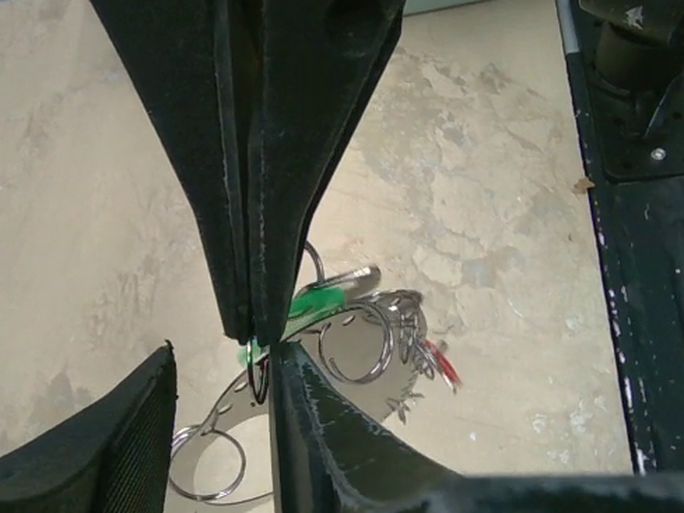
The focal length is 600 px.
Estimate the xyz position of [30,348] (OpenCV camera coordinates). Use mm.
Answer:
(-283, 84, 513)

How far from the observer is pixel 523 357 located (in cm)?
45.0

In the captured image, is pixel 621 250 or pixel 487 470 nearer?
pixel 487 470

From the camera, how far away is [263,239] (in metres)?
0.107

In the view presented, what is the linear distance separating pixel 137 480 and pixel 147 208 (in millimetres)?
497

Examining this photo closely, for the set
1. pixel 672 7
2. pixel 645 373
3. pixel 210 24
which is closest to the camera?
pixel 210 24

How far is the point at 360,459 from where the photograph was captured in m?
0.085

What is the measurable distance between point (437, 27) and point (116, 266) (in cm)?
37.5

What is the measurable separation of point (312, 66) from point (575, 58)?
519 mm

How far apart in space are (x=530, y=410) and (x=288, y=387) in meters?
0.355

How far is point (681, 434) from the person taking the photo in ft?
1.352

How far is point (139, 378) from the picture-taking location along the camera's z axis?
116 mm

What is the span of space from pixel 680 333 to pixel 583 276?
0.070 m

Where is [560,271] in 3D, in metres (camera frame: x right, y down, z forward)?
(0.160, 0.011, 0.470)

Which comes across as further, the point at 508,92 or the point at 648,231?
the point at 508,92

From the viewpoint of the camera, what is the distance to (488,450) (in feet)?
1.402

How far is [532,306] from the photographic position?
46.3cm

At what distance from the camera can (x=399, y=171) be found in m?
0.526

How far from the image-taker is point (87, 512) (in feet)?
0.197

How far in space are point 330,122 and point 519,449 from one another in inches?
15.26

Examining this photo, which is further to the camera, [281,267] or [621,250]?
[621,250]

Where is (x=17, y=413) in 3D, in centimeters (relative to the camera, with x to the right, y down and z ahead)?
(-28.2, 13.7, 49.0)

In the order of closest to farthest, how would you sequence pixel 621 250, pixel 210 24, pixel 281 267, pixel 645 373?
pixel 210 24, pixel 281 267, pixel 645 373, pixel 621 250
